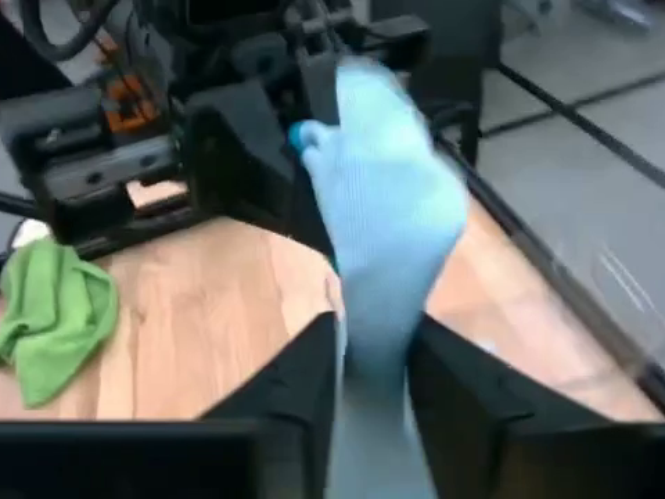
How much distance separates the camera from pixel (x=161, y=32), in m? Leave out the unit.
0.18
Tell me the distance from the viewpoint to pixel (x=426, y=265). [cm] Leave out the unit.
9
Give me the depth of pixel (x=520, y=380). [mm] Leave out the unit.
70
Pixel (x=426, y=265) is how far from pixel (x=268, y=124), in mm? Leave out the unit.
100
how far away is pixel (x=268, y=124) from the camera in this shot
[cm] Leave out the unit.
16
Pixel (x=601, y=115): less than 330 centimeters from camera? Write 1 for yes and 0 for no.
1
